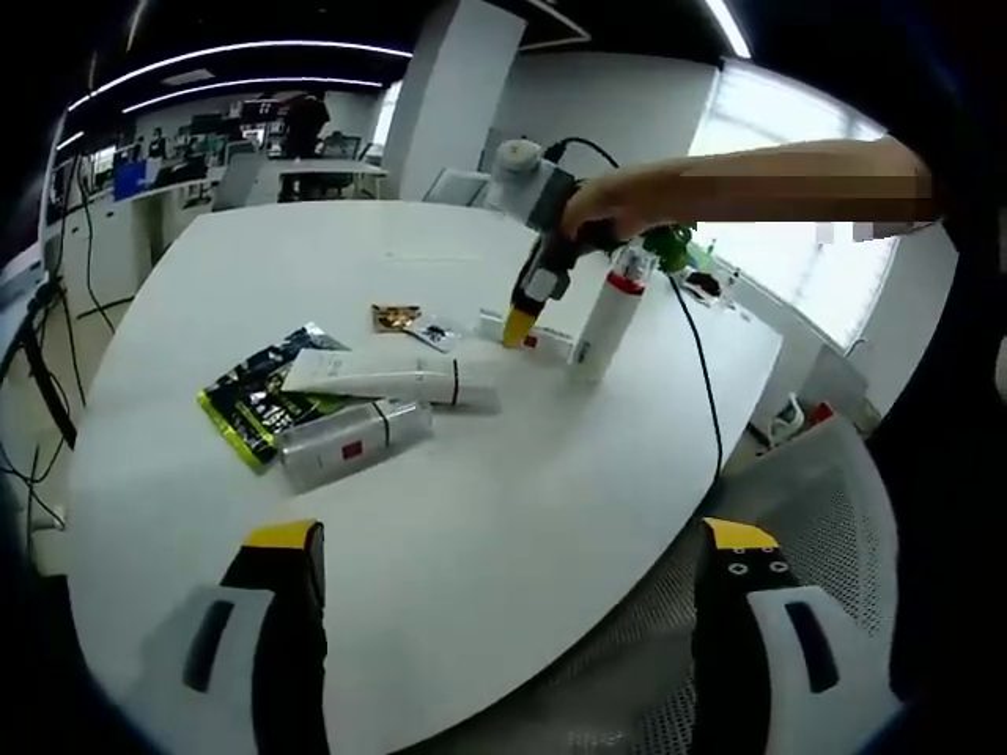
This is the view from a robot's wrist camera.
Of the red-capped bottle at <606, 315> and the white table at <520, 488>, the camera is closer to the white table.
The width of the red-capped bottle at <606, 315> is 46 mm.
